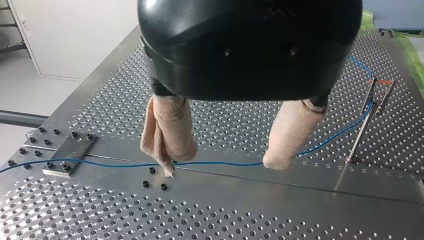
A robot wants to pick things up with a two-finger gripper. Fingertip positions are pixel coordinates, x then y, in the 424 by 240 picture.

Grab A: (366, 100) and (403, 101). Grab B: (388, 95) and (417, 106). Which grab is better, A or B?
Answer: A

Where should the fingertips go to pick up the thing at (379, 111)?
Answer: [[365, 93], [395, 102]]

